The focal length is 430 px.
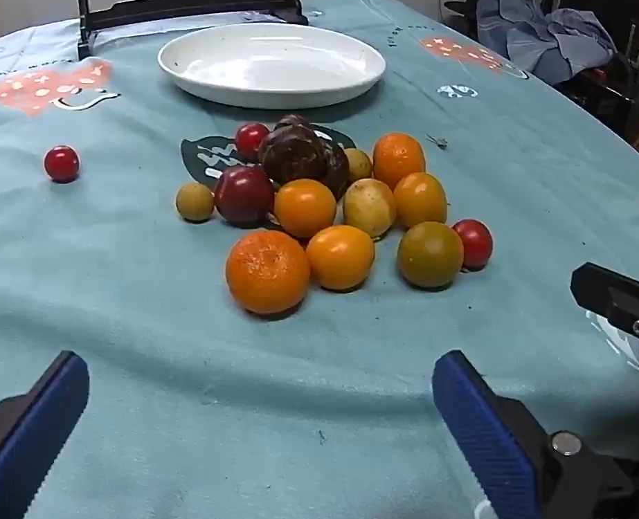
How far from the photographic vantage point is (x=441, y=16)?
137.6 cm

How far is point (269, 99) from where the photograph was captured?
357 mm

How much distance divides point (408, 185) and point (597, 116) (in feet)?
3.444

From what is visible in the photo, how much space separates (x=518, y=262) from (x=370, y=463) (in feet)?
0.577

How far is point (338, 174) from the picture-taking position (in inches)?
11.33

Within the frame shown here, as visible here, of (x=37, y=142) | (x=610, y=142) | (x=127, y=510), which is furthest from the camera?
(x=610, y=142)

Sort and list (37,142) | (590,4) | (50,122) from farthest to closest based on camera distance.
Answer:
1. (590,4)
2. (50,122)
3. (37,142)

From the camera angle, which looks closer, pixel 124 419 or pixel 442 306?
pixel 124 419

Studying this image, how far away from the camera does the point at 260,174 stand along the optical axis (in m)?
0.263

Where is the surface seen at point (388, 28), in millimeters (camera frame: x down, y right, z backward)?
(-374, 124, -620)

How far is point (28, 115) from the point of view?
351mm

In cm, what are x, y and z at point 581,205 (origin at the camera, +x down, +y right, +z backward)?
(-4.3, 23.6, -32.6)

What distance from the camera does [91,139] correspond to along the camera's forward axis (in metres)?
0.331

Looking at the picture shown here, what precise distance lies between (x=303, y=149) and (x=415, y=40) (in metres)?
0.453

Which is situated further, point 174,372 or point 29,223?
point 29,223

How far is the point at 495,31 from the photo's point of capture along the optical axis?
110.5 centimetres

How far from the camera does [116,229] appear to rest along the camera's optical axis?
259mm

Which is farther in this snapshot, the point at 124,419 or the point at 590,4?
the point at 590,4

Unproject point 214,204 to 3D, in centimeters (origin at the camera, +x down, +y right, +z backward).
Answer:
(-3.5, -6.7, -26.7)

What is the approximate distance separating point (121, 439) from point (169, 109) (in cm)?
31.7

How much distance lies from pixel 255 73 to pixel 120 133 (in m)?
0.185

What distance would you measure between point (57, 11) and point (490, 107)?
3.922 ft

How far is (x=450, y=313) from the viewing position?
9.36 inches
